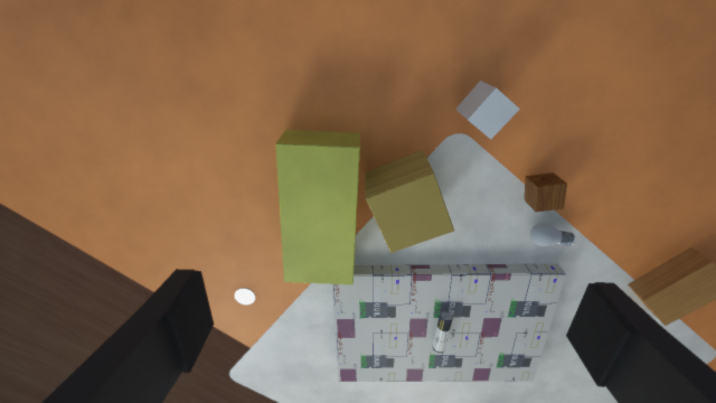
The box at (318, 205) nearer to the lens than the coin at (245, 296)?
Yes.

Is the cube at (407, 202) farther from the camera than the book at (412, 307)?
No.

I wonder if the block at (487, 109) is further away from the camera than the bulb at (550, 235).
No.

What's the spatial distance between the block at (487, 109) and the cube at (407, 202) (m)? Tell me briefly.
Straight line: 0.093 m.

